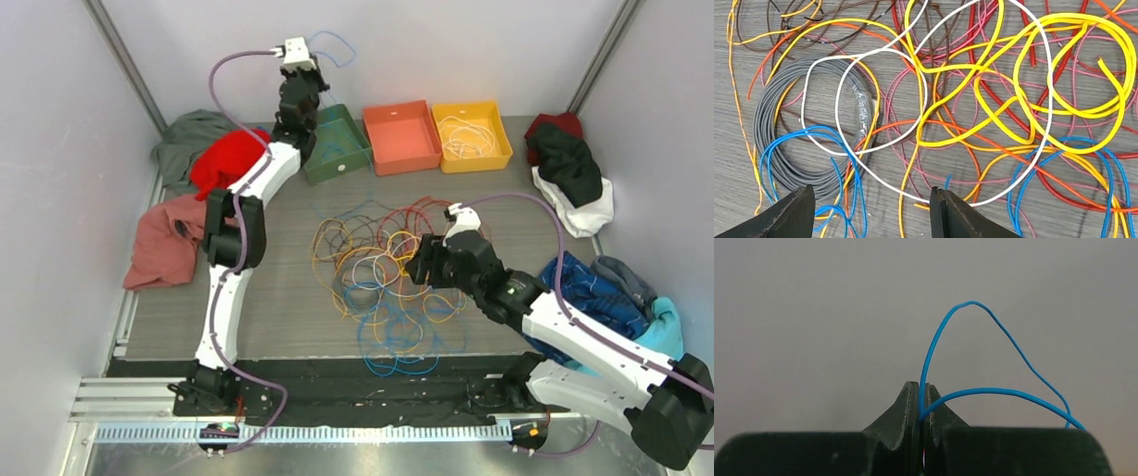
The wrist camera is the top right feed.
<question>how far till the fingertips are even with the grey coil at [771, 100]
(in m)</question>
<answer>approximately 0.160m</answer>
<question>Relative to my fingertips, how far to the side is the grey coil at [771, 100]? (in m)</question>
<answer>0.093m left</answer>
